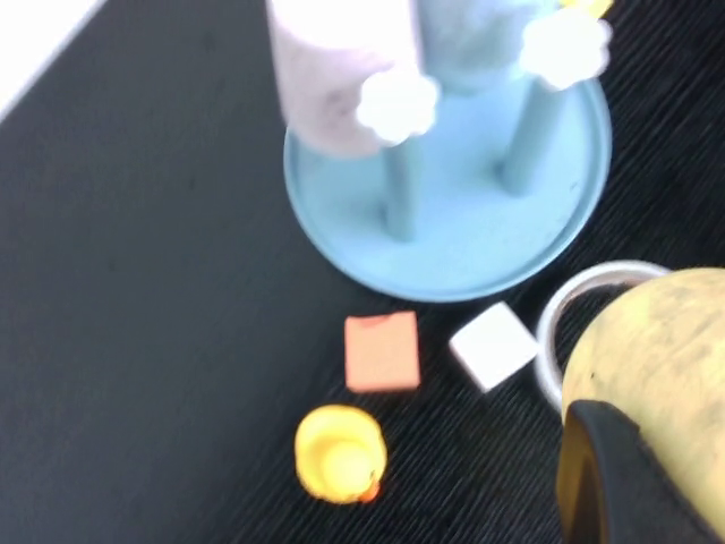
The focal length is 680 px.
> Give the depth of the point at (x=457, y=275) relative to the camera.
Around 0.385 m.
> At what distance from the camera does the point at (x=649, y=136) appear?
Around 0.396 m.
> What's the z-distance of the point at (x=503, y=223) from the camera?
Around 0.390 m.
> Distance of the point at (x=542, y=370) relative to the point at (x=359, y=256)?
Around 0.117 m.
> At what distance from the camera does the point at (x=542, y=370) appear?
Around 0.351 m.
